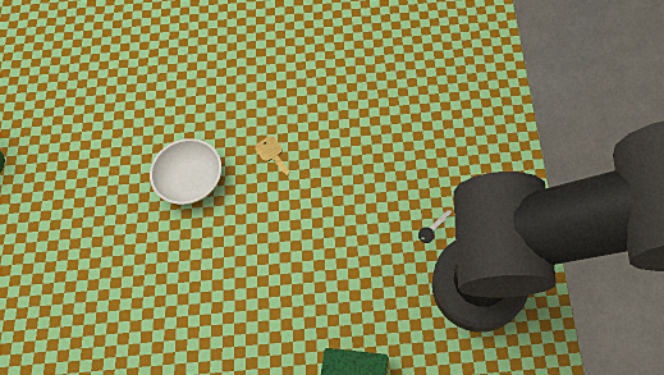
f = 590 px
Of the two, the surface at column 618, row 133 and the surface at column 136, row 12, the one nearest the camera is the surface at column 136, row 12.
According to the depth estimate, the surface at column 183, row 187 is 730mm from the camera.
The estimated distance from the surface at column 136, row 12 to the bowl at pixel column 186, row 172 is 262mm.
